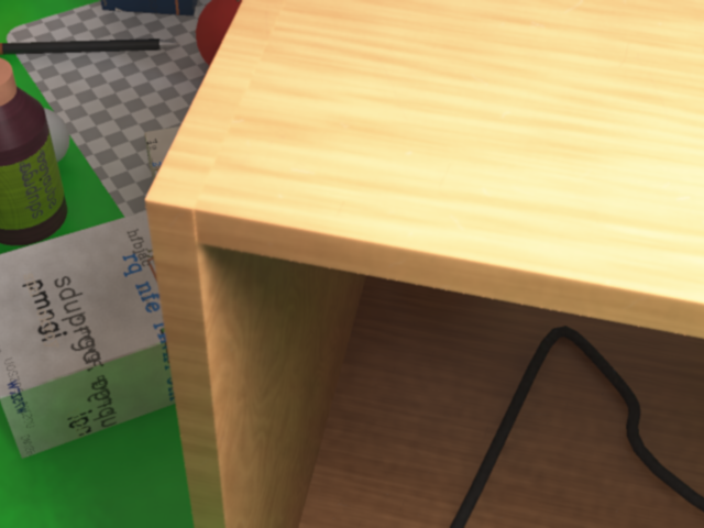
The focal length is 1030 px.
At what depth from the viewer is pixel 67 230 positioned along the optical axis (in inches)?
25.45

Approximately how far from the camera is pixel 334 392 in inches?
22.11

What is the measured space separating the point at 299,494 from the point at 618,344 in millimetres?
216

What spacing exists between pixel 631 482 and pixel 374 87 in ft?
1.191

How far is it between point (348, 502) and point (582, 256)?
13.43 inches

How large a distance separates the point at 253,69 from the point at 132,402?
0.343 metres

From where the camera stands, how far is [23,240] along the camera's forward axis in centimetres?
63.3

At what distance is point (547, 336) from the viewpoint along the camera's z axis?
587mm

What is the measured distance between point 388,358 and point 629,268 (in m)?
0.382

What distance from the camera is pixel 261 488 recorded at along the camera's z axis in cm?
36.4

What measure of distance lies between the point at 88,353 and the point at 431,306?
202 mm

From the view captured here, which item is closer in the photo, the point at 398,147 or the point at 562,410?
the point at 398,147

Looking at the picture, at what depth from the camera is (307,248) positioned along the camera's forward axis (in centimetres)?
20.8

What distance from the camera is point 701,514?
20.58 inches

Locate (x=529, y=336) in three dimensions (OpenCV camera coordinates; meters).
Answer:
(0.102, 0.041, 0.593)

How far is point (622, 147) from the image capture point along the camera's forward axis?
0.224 meters

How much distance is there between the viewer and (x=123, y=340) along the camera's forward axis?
520 millimetres

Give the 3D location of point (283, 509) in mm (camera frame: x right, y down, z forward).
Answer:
(-29, 104, 436)

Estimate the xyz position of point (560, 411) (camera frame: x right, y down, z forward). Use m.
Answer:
(0.113, 0.080, 0.560)
